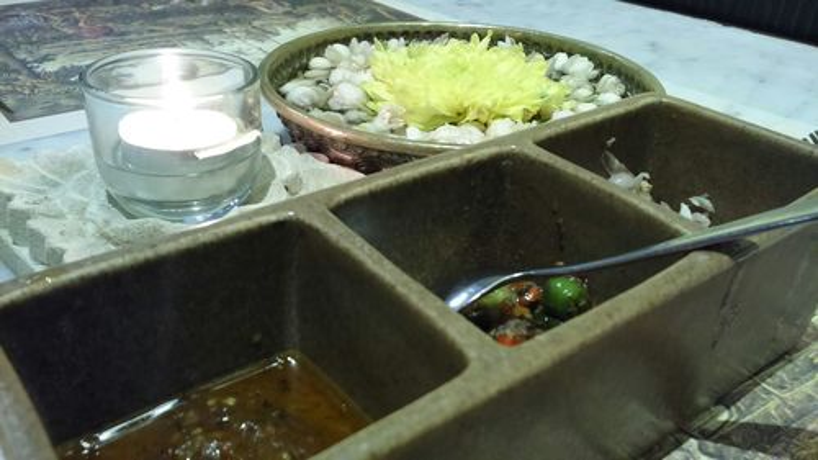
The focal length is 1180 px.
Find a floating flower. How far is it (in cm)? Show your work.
Pixel: (462, 82)
Opposite edges: (364, 84), (566, 89)
Apparent size = sqrt((566 - 364)**2 + (89 - 84)**2) = 202 px
Actual size ~ 7.3 cm
Distance from the camera = focal length * actual size / apparent size = 1180 * 7.3 / 202 = 42.6 cm
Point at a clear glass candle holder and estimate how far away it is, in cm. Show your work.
Pixel: (175, 131)
Opposite edges: (90, 64), (249, 192)
Apparent size = sqrt((249 - 90)**2 + (192 - 64)**2) = 204 px
Actual size ~ 6.4 cm
Distance from the camera = focal length * actual size / apparent size = 1180 * 6.4 / 204 = 37.0 cm
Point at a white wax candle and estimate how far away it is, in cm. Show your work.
Pixel: (177, 130)
Opposite edges: (120, 130), (238, 130)
Apparent size = 238 - 120 = 118 px
Actual size ~ 3.7 cm
Distance from the camera = focal length * actual size / apparent size = 1180 * 3.7 / 118 = 37.0 cm
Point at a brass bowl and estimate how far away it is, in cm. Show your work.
Pixel: (398, 146)
Opposite edges: (274, 107), (647, 71)
Apparent size = sqrt((647 - 274)**2 + (107 - 71)**2) = 375 px
Actual size ~ 12.6 cm
Distance from the camera = focal length * actual size / apparent size = 1180 * 12.6 / 375 = 39.6 cm
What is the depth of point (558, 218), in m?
0.337
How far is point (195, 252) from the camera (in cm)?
29.0
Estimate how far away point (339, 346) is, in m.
0.302
